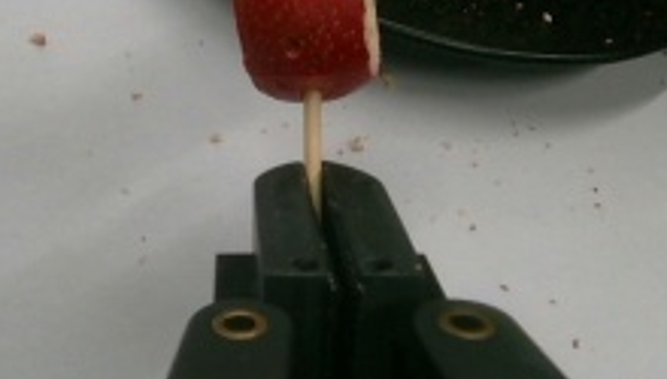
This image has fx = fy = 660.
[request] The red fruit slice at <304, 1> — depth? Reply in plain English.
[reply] Around 8.7 cm.
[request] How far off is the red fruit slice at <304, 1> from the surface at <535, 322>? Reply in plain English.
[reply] Close to 10.3 cm.
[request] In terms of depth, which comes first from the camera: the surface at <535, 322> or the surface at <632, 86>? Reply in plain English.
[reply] The nearer one is the surface at <535, 322>.
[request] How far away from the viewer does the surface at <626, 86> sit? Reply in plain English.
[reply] Close to 22.1 cm.
